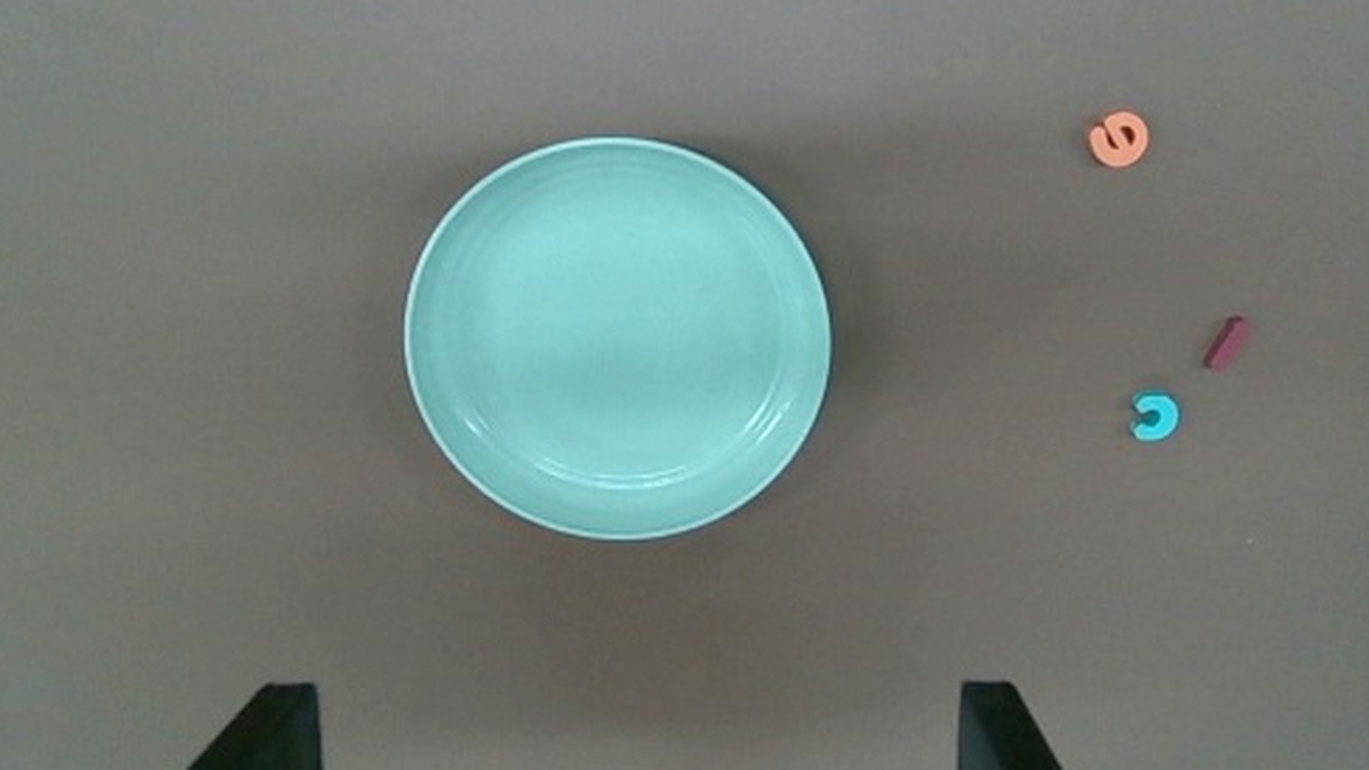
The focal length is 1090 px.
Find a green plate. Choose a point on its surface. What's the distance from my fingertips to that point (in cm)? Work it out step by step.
Where the fingertips would meet: at (643, 707), depth ≈ 16.4 cm
Green plate: at (619, 338), depth ≈ 52.9 cm
Ahead = object depth − fingertip depth = 52.9 − 16.4 = 36.5 cm
Right of the fingertips ≈ -3.4 cm
Down from the fingertips ≈ -4.1 cm
Straight-line distance = √(ahead² + right² + down²) = √(36.5² + (-3.4)² + (-4.1)²) = 36.9 cm
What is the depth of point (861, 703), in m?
0.60
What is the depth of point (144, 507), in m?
0.56
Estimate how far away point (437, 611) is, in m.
0.58
